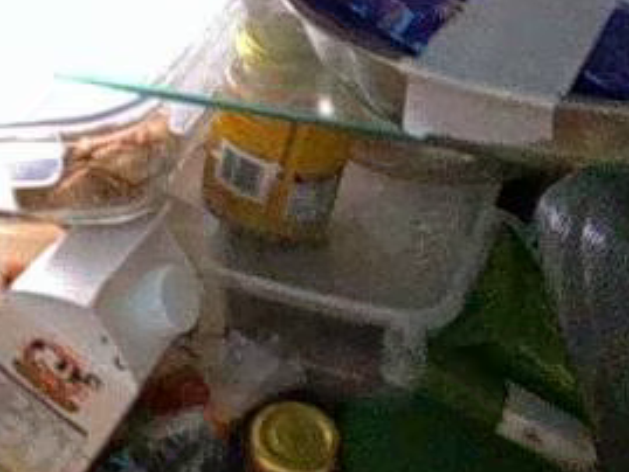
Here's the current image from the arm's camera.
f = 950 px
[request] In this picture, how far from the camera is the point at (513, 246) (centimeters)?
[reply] Somewhere near 41.9 cm.
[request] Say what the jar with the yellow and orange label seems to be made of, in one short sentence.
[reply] It seems to be made of clear glass.
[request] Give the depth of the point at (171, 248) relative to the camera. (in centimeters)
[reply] Close to 38.8 cm.
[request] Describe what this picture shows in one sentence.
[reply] It shows a cluttered space, likely the inside of a fridge, with a glass shelf edge, a jar with a yellow-orange label, plastic containers, a white carton with a round cap, a gold-coloured lid and some green packaging.
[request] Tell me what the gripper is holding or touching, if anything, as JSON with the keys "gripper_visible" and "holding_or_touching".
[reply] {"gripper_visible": false, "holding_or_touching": null}
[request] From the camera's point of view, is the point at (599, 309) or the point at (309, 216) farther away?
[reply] The point at (309, 216) lies farther out.
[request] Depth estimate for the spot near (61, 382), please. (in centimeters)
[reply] Looks like 37.9 cm.
